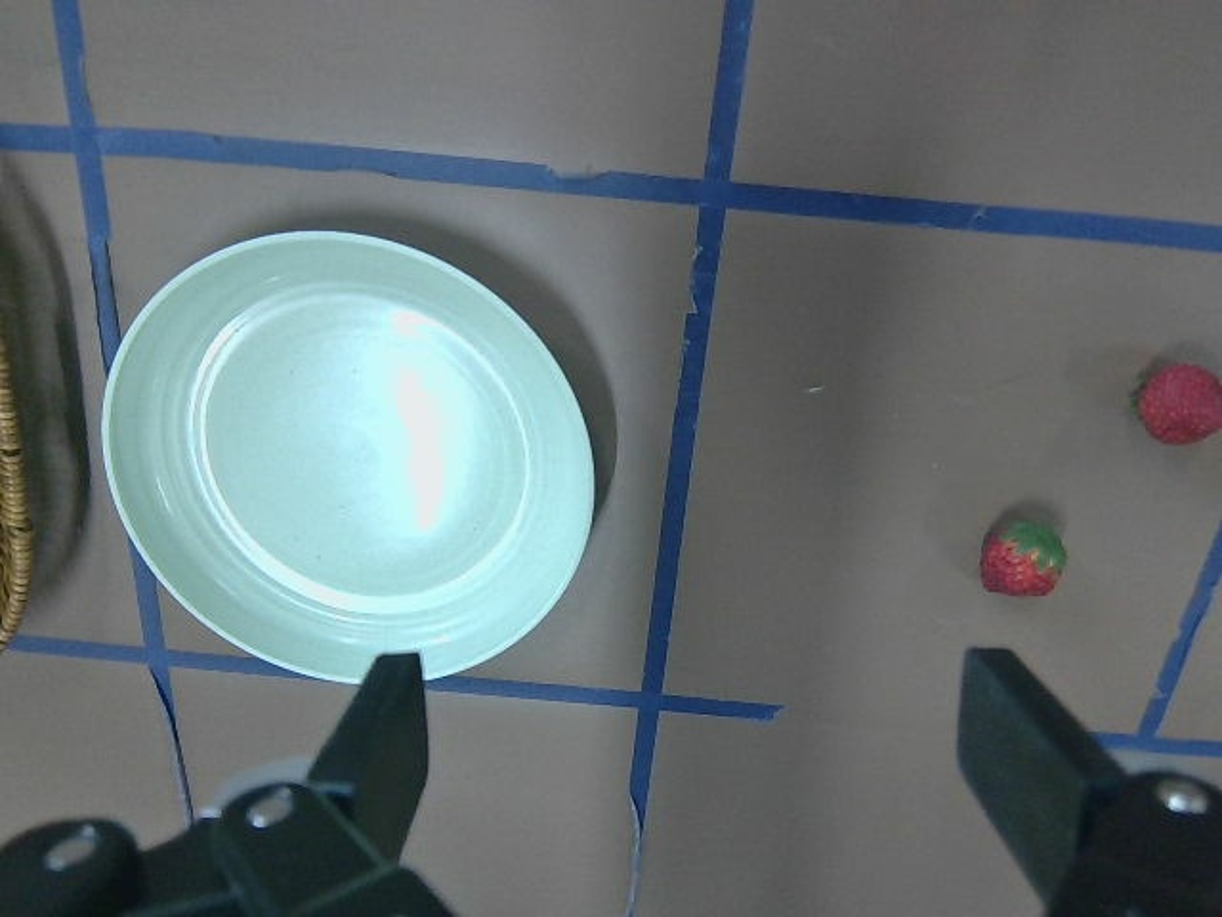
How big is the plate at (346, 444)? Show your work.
Actual size ~ 19.5 cm
Edges: (105, 457), (590, 457)
Apparent size = 590 - 105 = 485 px
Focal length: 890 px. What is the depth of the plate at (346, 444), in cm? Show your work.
Distance from the camera = focal length * actual size / apparent size = 890 * 19.5 / 485 = 35.8 cm
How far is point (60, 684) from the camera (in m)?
0.434
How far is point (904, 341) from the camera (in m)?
0.354
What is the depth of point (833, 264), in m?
0.343
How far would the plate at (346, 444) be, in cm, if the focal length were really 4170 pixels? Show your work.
Distance from the camera = focal length * actual size / apparent size = 4170 * 19.5 / 485 = 167.7 cm
